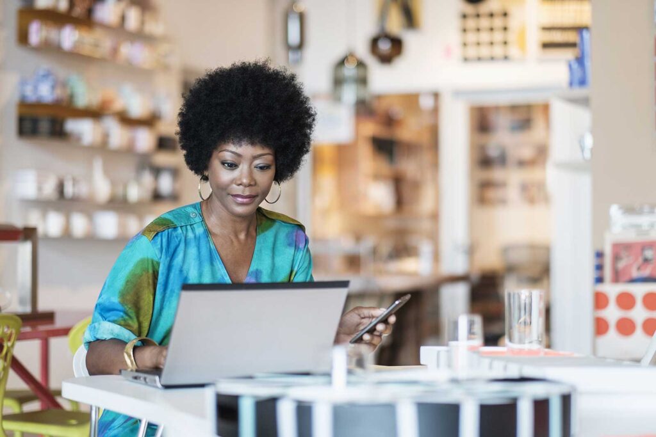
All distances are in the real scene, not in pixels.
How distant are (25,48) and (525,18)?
11.1 ft

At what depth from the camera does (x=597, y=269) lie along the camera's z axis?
383 cm

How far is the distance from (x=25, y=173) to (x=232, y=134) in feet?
10.6

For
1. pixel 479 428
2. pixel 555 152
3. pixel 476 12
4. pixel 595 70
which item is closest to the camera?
pixel 479 428

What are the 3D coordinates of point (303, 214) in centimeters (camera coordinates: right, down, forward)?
(-19, -3, 748)

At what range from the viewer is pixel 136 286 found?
2076mm

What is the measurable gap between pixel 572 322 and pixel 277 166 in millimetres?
3571

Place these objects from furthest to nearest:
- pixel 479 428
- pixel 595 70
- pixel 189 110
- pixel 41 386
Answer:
pixel 595 70 → pixel 41 386 → pixel 189 110 → pixel 479 428

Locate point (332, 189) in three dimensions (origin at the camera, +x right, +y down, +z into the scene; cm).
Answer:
(4, -26, 862)

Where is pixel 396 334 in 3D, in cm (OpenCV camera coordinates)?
(55, 93, 766)

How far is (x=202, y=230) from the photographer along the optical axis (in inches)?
87.0

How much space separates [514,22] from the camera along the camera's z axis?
22.1 feet

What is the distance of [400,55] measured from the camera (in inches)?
276

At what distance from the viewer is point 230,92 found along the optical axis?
2.29 meters

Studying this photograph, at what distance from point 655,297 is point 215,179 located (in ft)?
6.58

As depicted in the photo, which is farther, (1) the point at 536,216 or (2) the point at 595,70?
(1) the point at 536,216

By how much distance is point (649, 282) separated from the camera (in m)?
3.58

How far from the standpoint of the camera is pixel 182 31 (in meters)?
6.56

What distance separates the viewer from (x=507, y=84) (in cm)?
675

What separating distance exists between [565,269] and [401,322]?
7.83 feet

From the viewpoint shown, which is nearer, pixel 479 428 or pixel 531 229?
pixel 479 428

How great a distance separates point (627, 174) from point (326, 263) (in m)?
4.24
